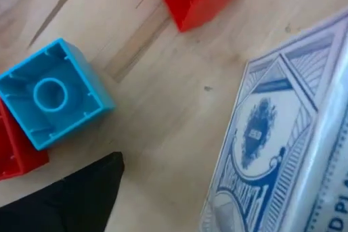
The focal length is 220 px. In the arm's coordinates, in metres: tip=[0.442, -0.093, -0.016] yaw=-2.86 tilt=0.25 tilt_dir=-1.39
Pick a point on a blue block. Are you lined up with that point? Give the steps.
Blue block: at (53, 99)
Spot straight below the gripper: (193, 160)
Gap right in the picture ≈ -0.059 m
Gap up in the picture ≈ 0.030 m
Picture right, in the arm's axes = (cos(yaw), sin(yaw)) = (cos(-2.86), sin(-2.86)) = (-0.961, -0.278)
Picture up, in the arm's axes = (-sin(yaw), cos(yaw)) = (0.278, -0.961)
Move = gap right × picture right + gap up × picture up = -0.059 × (-0.961, -0.278) + 0.030 × (0.278, -0.961) = (0.065, -0.012) m
Target = tip + move = (0.442, -0.093) + (0.065, -0.012) = (0.507, -0.105) m
Length of the move = √(0.065² + (-0.012)²) = 0.066 m
Lined up (within 0.02 m)? 0.066 ≥ 0.02, so no
